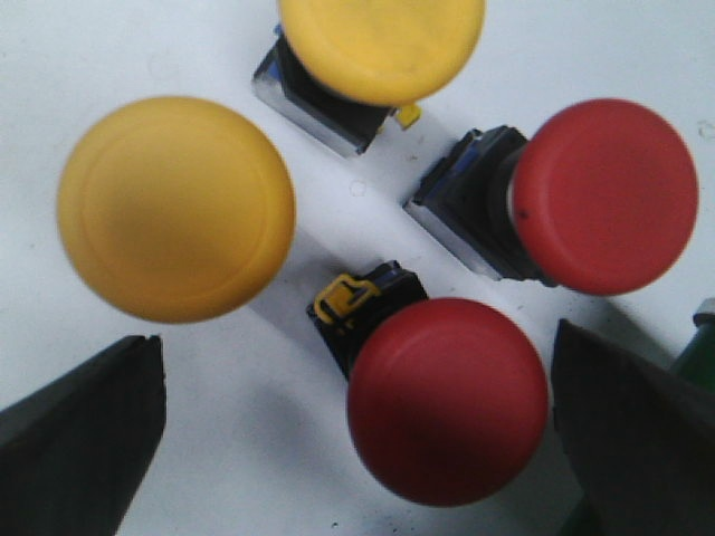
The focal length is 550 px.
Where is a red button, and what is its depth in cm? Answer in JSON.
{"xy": [448, 399], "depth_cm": 9.9}
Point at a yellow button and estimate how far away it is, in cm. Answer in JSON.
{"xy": [177, 201], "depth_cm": 9.0}
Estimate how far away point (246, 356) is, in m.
0.167
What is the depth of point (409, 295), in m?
0.140
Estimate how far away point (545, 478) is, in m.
0.184
